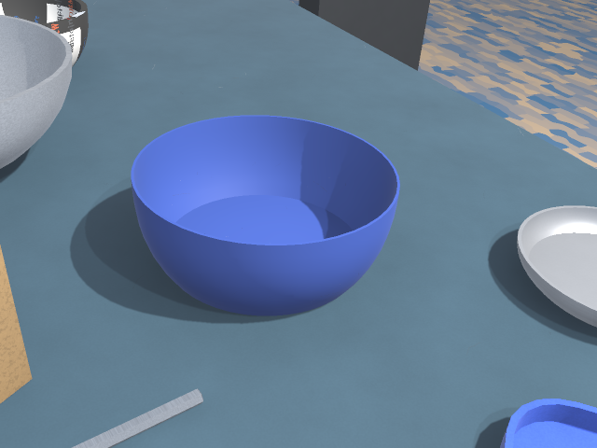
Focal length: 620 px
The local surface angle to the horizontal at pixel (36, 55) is 68°.
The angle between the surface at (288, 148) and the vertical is 8°.
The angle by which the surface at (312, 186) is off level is 67°.
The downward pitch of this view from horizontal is 33°.
